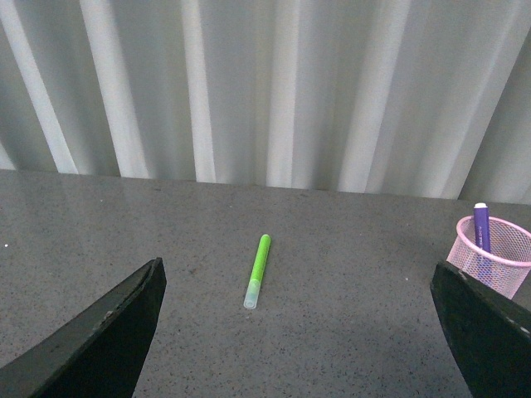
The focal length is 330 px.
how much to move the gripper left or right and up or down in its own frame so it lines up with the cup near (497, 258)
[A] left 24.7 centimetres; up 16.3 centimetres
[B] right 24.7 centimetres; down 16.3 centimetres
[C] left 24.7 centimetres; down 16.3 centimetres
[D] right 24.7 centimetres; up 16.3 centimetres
B
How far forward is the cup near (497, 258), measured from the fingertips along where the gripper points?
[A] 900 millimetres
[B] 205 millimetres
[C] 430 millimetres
B
